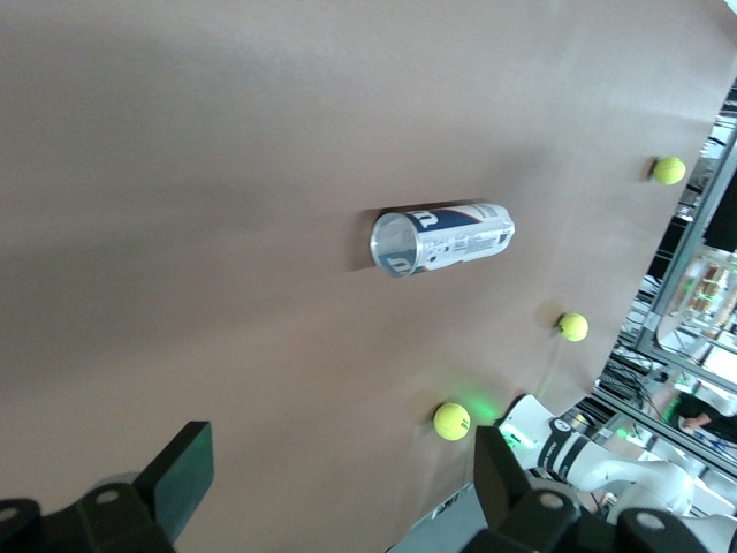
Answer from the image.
Q: From the can at (412, 242), how far is the tennis ball at (451, 419)?
a: 0.441 m
b: 0.091 m
c: 0.042 m
d: 0.201 m
A: a
Q: Farther one, the can or the tennis ball at (451, 419)?
a: the can
b: the tennis ball
A: b
Q: will need to grip the tennis ball at (451, 419), how wide is it
a: 0.141 m
b: 0.617 m
c: 0.295 m
d: 0.067 m
A: d
Q: Measured side to side, is the can larger than 0.1 m?
a: Yes
b: No
A: b
